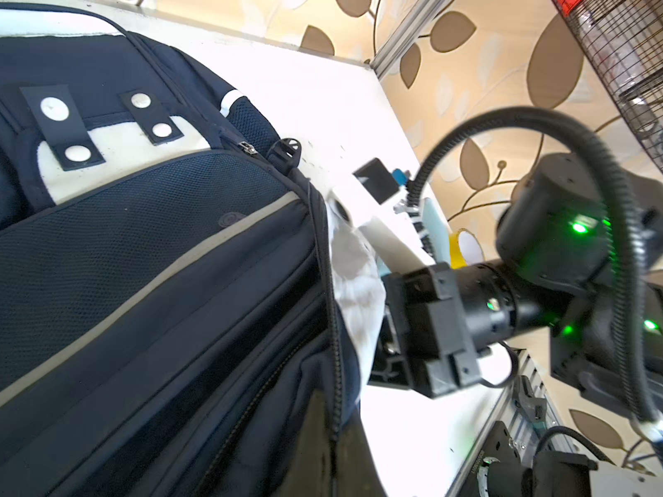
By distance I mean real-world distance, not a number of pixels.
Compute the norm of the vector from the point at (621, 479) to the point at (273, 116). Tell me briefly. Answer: I'd say 615 mm.
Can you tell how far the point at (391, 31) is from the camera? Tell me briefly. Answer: Around 634 mm.
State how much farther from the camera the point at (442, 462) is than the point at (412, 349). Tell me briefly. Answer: About 231 mm further away.
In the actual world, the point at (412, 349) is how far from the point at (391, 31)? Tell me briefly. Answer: Estimated: 716 mm.
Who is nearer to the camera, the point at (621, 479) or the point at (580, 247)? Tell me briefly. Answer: The point at (580, 247), it seems.
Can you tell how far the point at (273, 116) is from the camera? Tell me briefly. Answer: It's 429 mm away.
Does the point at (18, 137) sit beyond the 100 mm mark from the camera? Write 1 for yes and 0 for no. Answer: 1
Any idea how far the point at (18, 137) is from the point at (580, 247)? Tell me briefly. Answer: My estimate is 334 mm.
